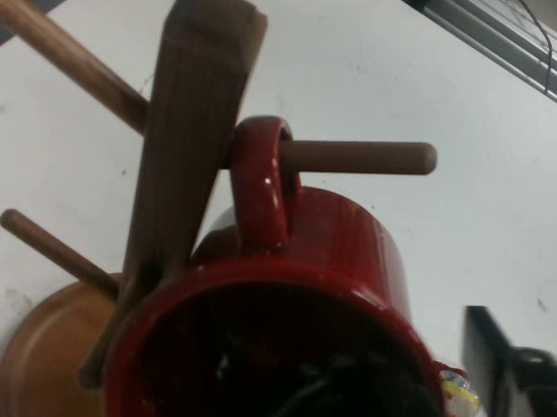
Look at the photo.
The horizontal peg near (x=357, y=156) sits 17.4 centimetres from the camera.
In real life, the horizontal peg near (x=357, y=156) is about 4.3 centimetres long.
